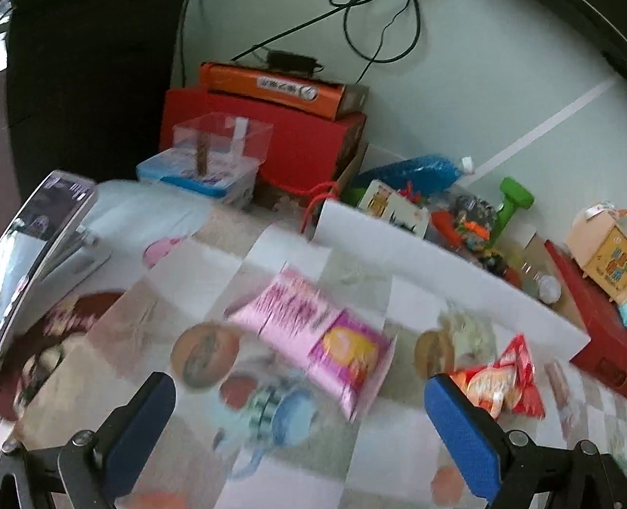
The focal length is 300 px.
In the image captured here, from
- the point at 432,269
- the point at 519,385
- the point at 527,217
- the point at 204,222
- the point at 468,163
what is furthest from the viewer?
the point at 527,217

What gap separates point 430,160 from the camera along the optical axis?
0.462 metres

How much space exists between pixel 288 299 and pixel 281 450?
89mm

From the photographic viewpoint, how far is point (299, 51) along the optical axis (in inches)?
18.56

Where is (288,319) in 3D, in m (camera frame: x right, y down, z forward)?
(-0.014, 0.038, 0.170)

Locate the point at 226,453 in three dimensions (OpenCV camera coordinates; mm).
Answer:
(-45, 104, 126)

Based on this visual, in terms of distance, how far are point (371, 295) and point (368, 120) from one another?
410 millimetres

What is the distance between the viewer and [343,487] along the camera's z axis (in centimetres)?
12.6

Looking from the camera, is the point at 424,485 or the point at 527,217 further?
the point at 527,217

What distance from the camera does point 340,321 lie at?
0.174m

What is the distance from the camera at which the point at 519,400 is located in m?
0.148

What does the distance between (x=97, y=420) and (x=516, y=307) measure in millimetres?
388

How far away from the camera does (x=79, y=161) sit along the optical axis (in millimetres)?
303

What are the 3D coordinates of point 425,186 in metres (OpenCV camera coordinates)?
(0.193, -0.121, 0.479)

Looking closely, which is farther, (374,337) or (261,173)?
(261,173)

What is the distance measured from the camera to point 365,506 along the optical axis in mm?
118

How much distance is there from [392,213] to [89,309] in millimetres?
356

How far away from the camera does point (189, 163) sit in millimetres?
347

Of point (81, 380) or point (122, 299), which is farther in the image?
point (122, 299)

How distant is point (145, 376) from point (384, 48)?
1.897ft

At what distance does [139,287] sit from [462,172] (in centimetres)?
48.4

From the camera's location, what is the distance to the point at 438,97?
1.500 ft

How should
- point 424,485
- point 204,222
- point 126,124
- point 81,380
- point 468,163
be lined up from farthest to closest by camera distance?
1. point 468,163
2. point 126,124
3. point 204,222
4. point 424,485
5. point 81,380
